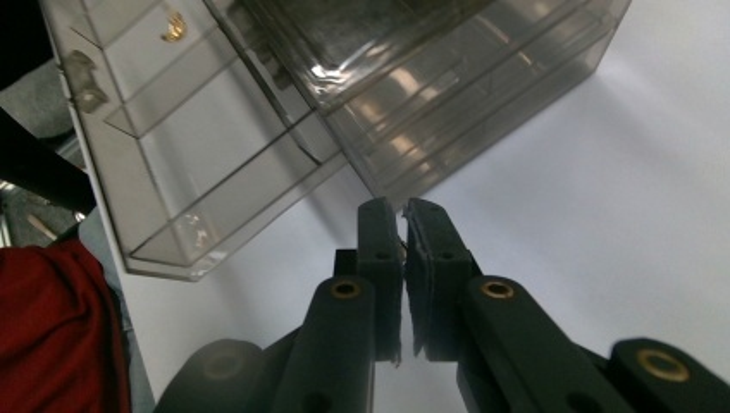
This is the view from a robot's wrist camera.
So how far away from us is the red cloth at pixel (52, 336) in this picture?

Roughly 30.7 cm from the viewpoint.

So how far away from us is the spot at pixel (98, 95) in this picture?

Roughly 16.8 cm from the viewpoint.

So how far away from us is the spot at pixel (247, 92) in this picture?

Roughly 25.2 cm from the viewpoint.

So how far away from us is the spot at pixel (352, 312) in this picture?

Roughly 6.5 cm from the viewpoint.

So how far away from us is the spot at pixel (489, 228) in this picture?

Roughly 18.6 cm from the viewpoint.

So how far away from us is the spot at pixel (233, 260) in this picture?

Roughly 21.6 cm from the viewpoint.

